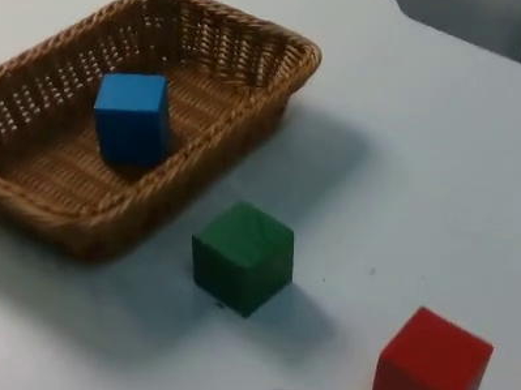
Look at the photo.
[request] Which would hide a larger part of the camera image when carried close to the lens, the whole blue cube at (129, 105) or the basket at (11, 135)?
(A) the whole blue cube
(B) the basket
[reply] B
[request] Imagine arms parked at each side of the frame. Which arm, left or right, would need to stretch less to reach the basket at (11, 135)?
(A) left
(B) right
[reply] A
